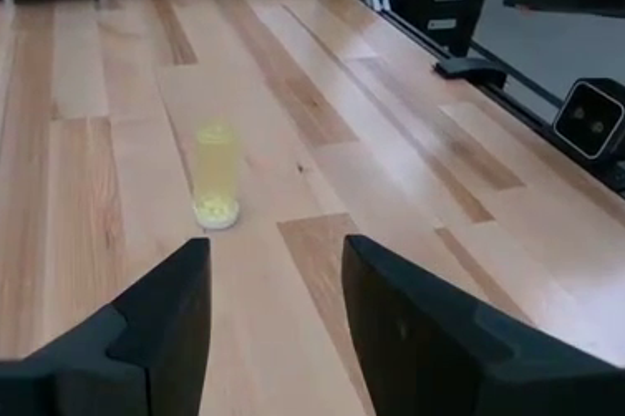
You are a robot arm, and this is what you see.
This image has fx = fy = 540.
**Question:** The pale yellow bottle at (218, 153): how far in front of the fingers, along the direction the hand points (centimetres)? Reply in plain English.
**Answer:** The pale yellow bottle at (218, 153): 17 centimetres.

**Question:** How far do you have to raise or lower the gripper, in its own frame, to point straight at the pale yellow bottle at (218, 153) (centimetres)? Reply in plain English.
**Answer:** Go 3 centimetres down.

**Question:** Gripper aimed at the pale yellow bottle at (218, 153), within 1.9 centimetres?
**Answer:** No.

